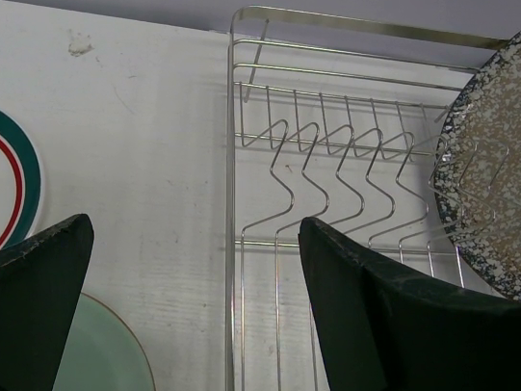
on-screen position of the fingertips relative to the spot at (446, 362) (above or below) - Above
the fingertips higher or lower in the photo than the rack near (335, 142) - Lower
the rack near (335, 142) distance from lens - 41.7 centimetres
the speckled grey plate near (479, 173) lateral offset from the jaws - Right by 26.2 centimetres
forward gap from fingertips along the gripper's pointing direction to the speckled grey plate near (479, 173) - 15.1 centimetres
